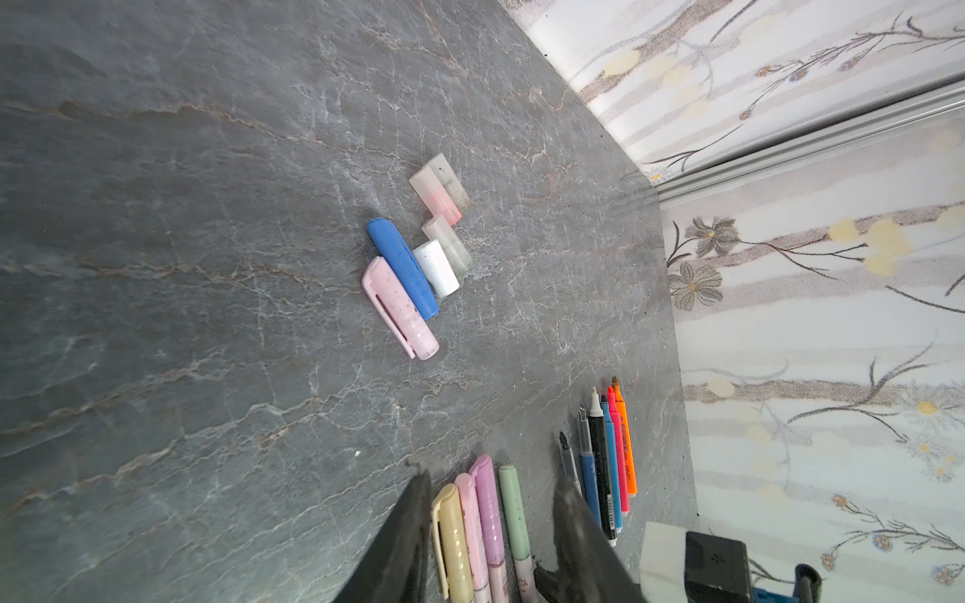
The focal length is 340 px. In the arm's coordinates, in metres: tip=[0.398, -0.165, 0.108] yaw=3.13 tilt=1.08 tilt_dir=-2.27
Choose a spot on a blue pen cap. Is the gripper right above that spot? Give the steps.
Blue pen cap: pixel (383, 231)
Spot straight below the gripper: (336, 457)
Error right in the image ≈ 0.005 m
Error up in the image ≈ 0.102 m
Image right, in the arm's axes = (cos(yaw), sin(yaw)) = (cos(3.13), sin(3.13)) = (-1.000, 0.012)
Image up, in the arm's axes = (-sin(yaw), cos(yaw)) = (-0.012, -1.000)
Move = error right × image right + error up × image up = 0.005 × (-1.000, 0.012) + 0.102 × (-0.012, -1.000) = (-0.006, -0.102) m
New position = tip + move = (0.398, -0.165) + (-0.006, -0.102) = (0.392, -0.267) m
Distance to move = √((-0.006)² + (-0.102)²) = 0.102 m
Lined up (within 0.02 m)? 0.102 ≥ 0.02, so no
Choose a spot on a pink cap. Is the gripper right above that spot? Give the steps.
Pink cap: pixel (387, 294)
Spot straight below the gripper: (336, 457)
Error right in the image ≈ 0.011 m
Error up in the image ≈ 0.072 m
Image right, in the arm's axes = (cos(yaw), sin(yaw)) = (cos(3.13), sin(3.13)) = (-1.000, 0.012)
Image up, in the arm's axes = (-sin(yaw), cos(yaw)) = (-0.012, -1.000)
Move = error right × image right + error up × image up = 0.011 × (-1.000, 0.012) + 0.072 × (-0.012, -1.000) = (-0.012, -0.072) m
New position = tip + move = (0.398, -0.165) + (-0.012, -0.072) = (0.386, -0.237) m
Distance to move = √((-0.012)² + (-0.072)²) = 0.073 m
Lined up (within 0.02 m)? 0.073 ≥ 0.02, so no
